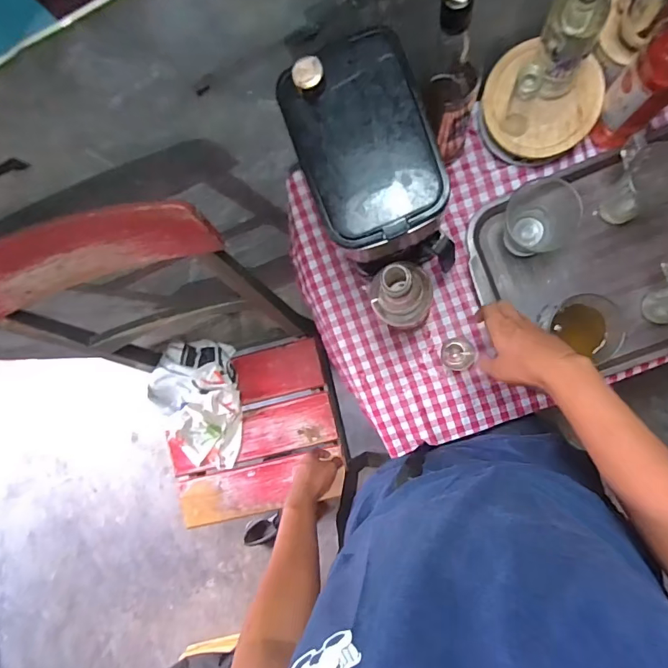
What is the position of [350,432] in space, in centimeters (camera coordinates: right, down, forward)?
(5.3, 30.0, 126.4)

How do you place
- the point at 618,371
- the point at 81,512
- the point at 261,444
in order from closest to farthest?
the point at 618,371 → the point at 261,444 → the point at 81,512

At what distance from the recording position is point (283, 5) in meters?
0.453

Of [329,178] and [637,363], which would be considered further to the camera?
[637,363]

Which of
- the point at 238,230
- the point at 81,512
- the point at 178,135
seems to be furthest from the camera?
the point at 81,512

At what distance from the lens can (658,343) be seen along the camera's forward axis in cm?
59.8

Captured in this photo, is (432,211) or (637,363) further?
(637,363)

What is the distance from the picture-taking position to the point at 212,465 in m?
1.006

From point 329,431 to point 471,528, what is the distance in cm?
66.4

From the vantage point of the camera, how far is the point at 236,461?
100.7 centimetres

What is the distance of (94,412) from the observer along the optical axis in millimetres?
1586

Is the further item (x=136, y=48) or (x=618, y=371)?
(x=618, y=371)

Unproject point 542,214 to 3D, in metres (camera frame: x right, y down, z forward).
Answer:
(0.306, -0.170, 0.636)

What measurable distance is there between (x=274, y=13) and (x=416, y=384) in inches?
19.09

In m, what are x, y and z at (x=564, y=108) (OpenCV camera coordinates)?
(0.316, -0.301, 0.606)

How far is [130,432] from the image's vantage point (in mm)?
1491

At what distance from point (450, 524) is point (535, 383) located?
0.208 m

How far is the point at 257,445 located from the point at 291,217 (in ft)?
1.732

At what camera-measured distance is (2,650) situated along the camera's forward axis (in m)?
1.515

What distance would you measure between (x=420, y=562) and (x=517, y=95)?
1.772 feet

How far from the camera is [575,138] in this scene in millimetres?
599

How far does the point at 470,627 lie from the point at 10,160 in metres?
0.614

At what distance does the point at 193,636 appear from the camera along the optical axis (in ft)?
4.593
